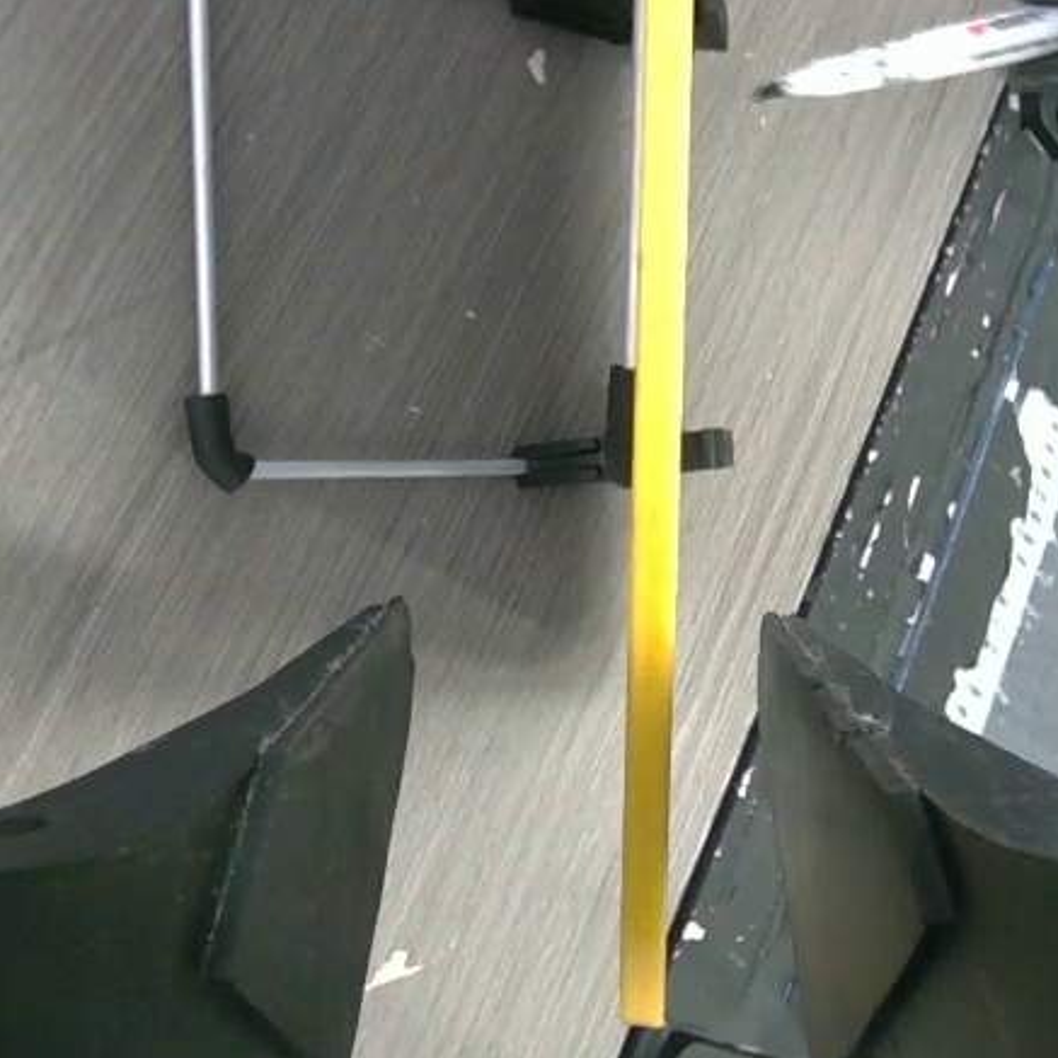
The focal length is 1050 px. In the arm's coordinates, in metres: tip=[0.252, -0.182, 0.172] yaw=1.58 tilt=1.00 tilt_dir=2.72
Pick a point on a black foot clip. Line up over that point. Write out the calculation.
Black foot clip: pixel (579, 461)
Going straight down, the gripper lands at: (579, 630)
Gap right in the image ~ 0.098 m
Gap up in the image ~ 0.032 m
Image right, in the arm's axes = (cos(yaw), sin(yaw)) = (cos(1.58), sin(1.58)) = (-0.009, 1.000)
Image up, in the arm's axes = (-sin(yaw), cos(yaw)) = (-1.000, -0.009)
Move = gap right * image right + gap up * image up = 0.098 * (-0.009, 1.000) + 0.032 * (-1.000, -0.009) = (-0.033, 0.098) m
Target = tip + move = (0.252, -0.182) + (-0.033, 0.098) = (0.219, -0.084) m
Length of the move = sqrt((-0.033)**2 + 0.098**2) = 0.103 m
Already lined up (within 0.02 m)? 0.103 >= 0.02, so no
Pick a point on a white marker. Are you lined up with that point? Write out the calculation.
White marker: pixel (1015, 37)
Going straight down, the gripper lands at: (579, 630)
Gap right in the image ~ 0.111 m
Gap up in the image ~ 0.115 m
Image right, in the arm's axes = (cos(yaw), sin(yaw)) = (cos(1.58), sin(1.58)) = (-0.009, 1.000)
Image up, in the arm's axes = (-sin(yaw), cos(yaw)) = (-1.000, -0.009)
Move = gap right * image right + gap up * image up = 0.111 * (-0.009, 1.000) + 0.115 * (-1.000, -0.009) = (-0.116, 0.110) m
Target = tip + move = (0.252, -0.182) + (-0.116, 0.110) = (0.136, -0.072) m
Length of the move = sqrt((-0.116)**2 + 0.110**2) = 0.160 m
Lined up (within 0.02 m)? 0.160 >= 0.02, so no
